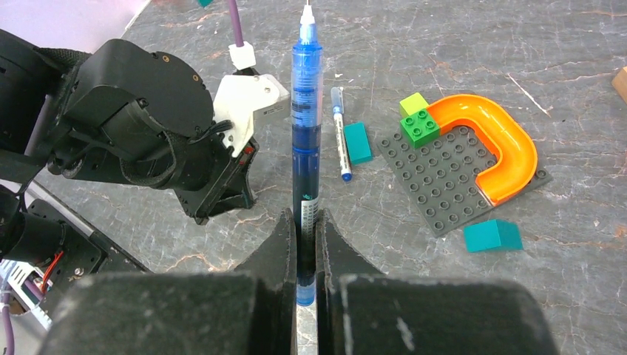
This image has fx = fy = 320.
**If a marble started at the orange arch and rolled straight toward the right edge of the photo, would it cross the photo's centre line?**
No

**Would the orange arch get closer to the centre if the camera's view shifted left?**
No

